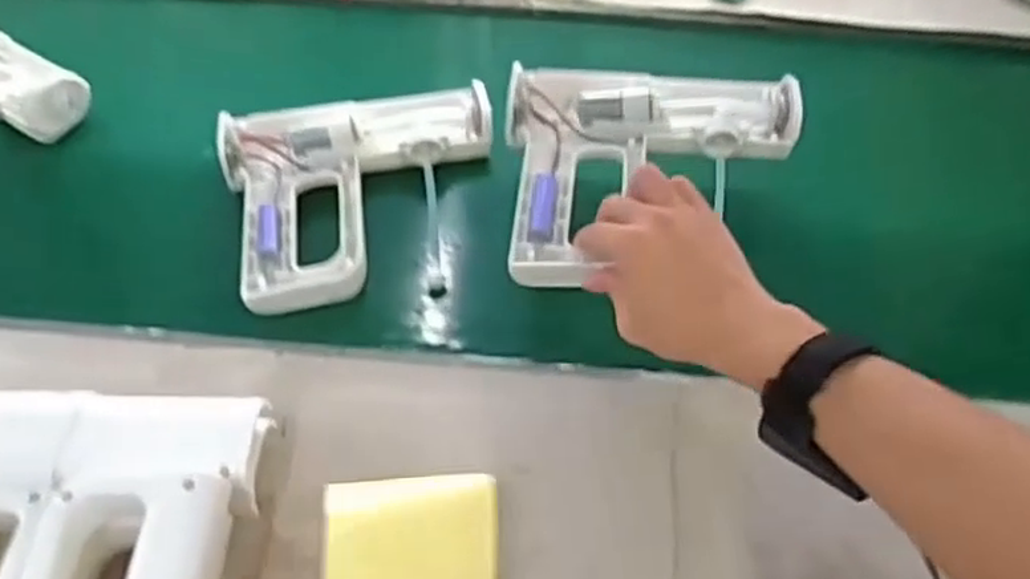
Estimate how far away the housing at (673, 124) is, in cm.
63.0
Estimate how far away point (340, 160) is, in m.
0.672
